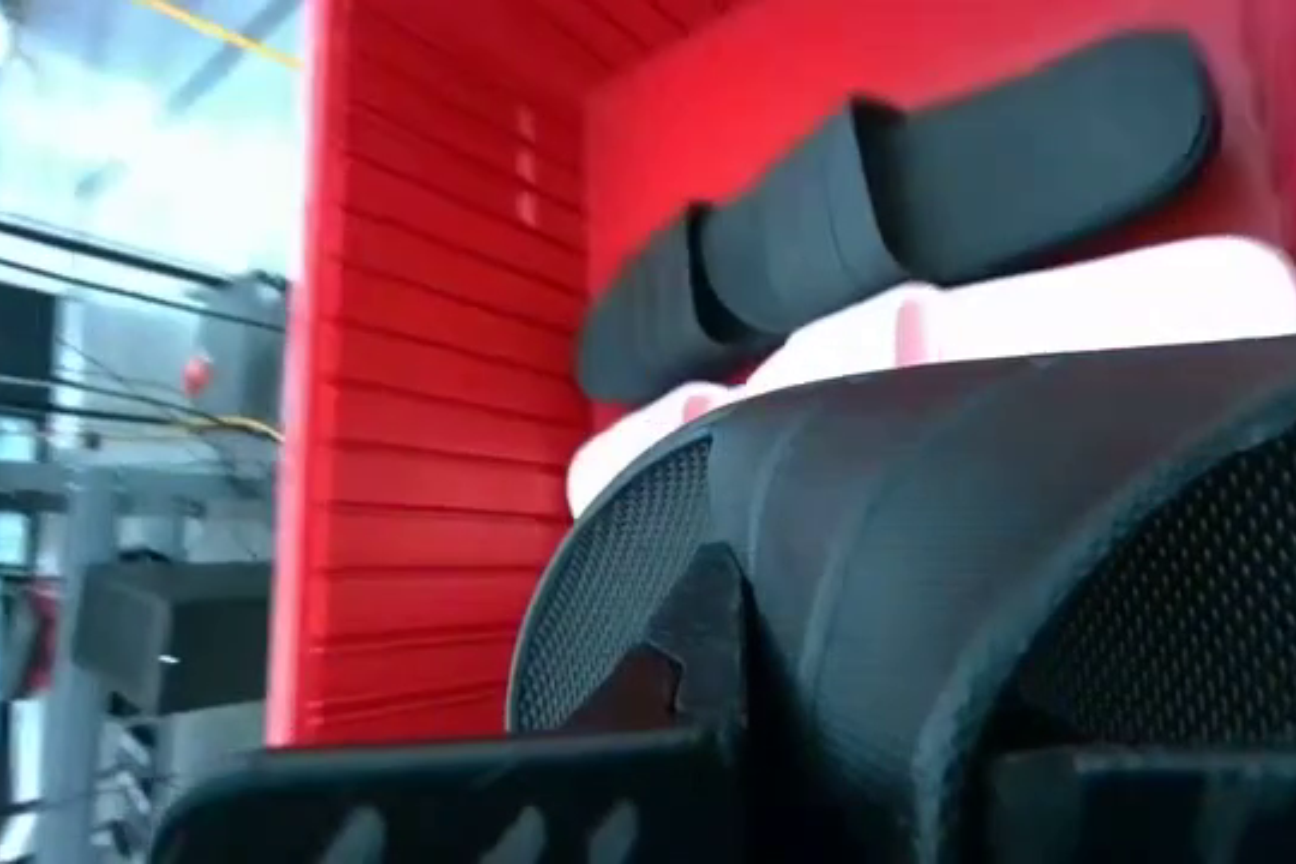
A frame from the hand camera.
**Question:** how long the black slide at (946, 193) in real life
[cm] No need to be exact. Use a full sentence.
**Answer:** Taking its longest dimension, the black slide at (946, 193) measures about 24 centimetres.

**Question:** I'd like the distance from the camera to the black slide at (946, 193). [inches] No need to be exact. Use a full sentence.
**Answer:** The z-distance from the camera to the black slide at (946, 193) is 14 inches.

